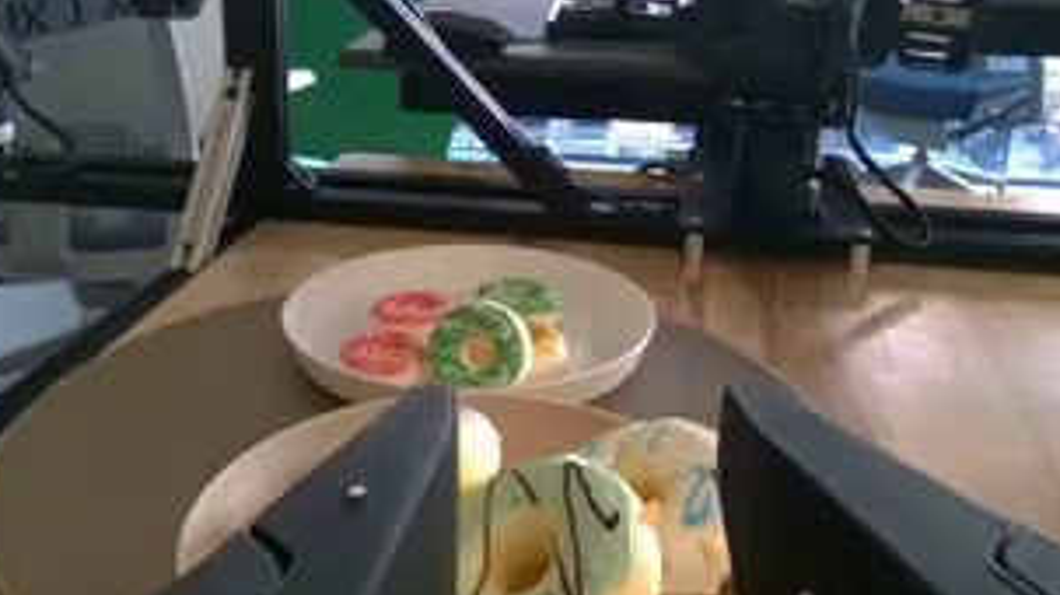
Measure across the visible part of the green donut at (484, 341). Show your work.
Actual size ≈ 4.9 cm
Opposite edges: (432, 344), (530, 344)
Size in pixels = 530 − 432 = 98 px
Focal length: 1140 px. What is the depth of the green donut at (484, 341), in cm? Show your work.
Depth = focal length × actual size / size in pixels = 1140 × 4.9 / 98 = 57.0 cm
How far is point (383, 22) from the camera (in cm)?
77.8
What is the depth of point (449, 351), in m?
0.55
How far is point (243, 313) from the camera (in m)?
0.65
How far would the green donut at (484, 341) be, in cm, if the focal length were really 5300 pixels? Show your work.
Depth = focal length × actual size / size in pixels = 5300 × 4.9 / 98 = 265.0 cm
